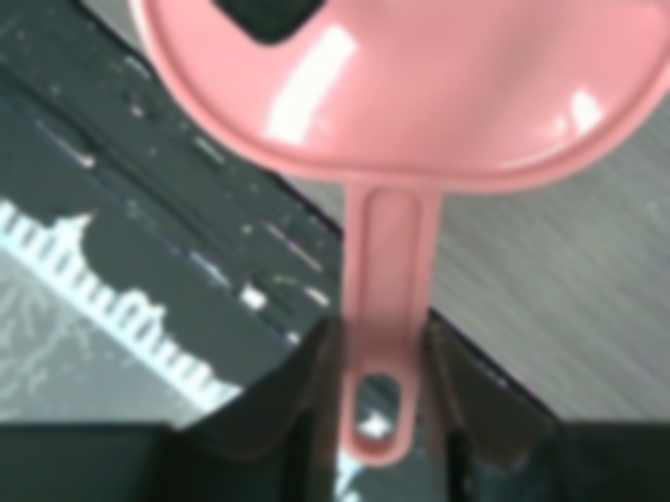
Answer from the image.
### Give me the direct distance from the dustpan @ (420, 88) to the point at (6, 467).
Around 4.0 in.

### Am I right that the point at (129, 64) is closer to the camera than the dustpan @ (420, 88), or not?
nope

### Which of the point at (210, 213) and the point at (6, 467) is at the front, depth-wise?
Closer: the point at (6, 467)

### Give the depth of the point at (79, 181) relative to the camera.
It's 11.8 in away.

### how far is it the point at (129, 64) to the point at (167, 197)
Roughly 2.6 in.

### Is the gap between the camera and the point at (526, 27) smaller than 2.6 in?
nope

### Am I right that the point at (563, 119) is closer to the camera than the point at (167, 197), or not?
yep

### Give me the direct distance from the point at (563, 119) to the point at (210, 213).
Around 8.2 in.

